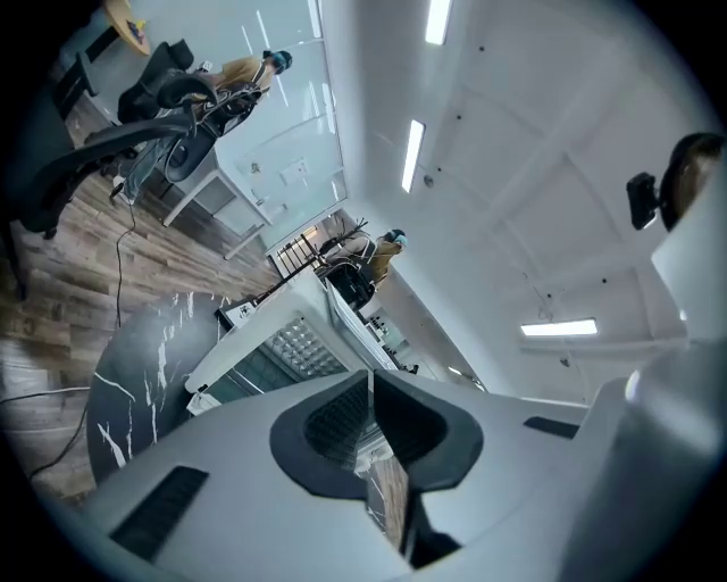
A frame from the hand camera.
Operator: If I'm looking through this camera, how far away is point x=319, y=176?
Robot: Its depth is about 2750mm.
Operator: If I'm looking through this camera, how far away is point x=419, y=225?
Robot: Its depth is about 3691mm.
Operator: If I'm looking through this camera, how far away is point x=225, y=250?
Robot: Its depth is about 1909mm.
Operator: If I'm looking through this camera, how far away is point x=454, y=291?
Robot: Its depth is about 3441mm.
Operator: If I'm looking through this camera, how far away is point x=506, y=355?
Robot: Its depth is about 3149mm.
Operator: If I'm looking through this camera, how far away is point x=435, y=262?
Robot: Its depth is about 3592mm.
